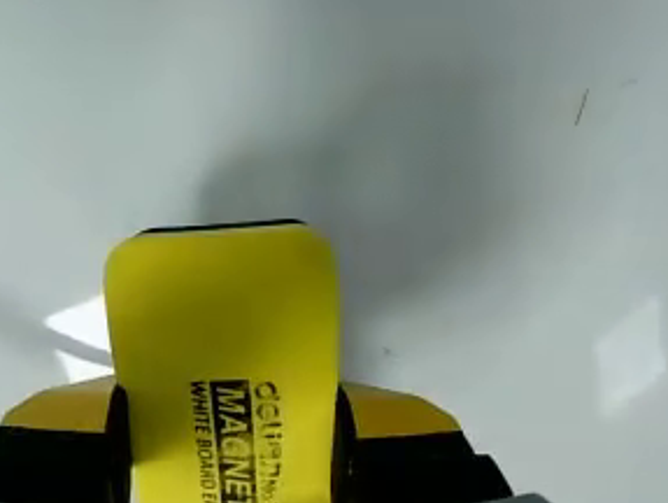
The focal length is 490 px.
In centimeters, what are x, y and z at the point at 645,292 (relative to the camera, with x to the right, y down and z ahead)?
(14.6, 2.4, 19.5)

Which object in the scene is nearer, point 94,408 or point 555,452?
point 94,408

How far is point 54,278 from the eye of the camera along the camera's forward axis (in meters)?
0.152

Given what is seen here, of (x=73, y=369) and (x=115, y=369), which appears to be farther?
(x=73, y=369)

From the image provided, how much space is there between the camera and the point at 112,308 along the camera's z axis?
0.293 ft

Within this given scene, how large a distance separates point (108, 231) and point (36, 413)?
90 millimetres

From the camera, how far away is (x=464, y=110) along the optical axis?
16.8 centimetres

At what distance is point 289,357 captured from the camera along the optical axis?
96mm

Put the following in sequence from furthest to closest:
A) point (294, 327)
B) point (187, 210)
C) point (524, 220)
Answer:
1. point (524, 220)
2. point (187, 210)
3. point (294, 327)

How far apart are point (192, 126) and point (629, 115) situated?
0.596 feet

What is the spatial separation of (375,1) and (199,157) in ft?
0.273

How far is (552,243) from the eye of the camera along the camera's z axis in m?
0.181

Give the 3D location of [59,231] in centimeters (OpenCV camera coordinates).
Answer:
(-9.4, -0.5, 15.0)

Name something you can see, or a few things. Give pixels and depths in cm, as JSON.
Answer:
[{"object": "white board", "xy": [292, 3], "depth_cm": 15.2}, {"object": "eraser", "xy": [226, 408], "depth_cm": 9.5}]

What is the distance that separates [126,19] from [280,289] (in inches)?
4.54

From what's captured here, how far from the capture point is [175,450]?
3.74 inches

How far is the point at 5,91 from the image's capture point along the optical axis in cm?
13.9

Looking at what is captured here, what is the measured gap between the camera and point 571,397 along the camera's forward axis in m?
0.195
